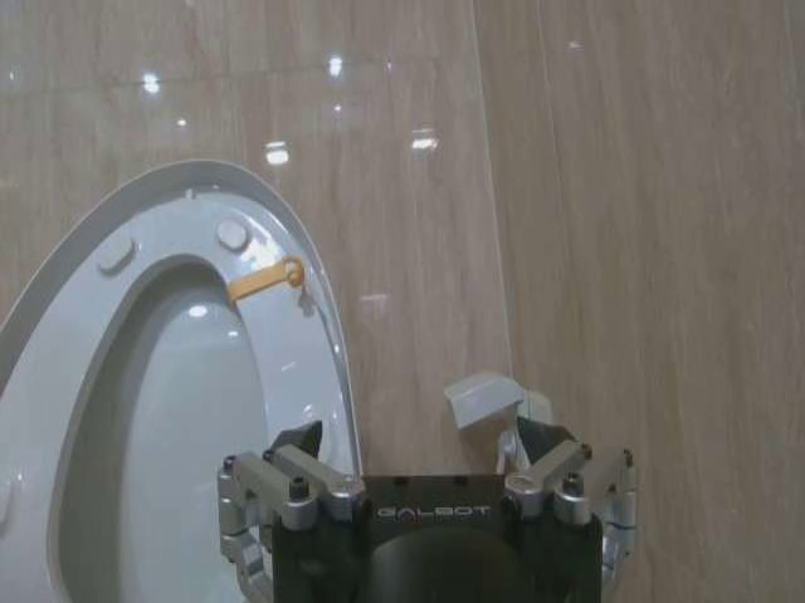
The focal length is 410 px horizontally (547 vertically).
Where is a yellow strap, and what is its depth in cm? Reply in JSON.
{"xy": [289, 269], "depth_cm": 45.1}
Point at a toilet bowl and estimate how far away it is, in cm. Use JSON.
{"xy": [157, 358], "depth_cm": 47.1}
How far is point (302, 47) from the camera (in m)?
0.780
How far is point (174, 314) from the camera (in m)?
0.479
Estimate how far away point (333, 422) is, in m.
0.373
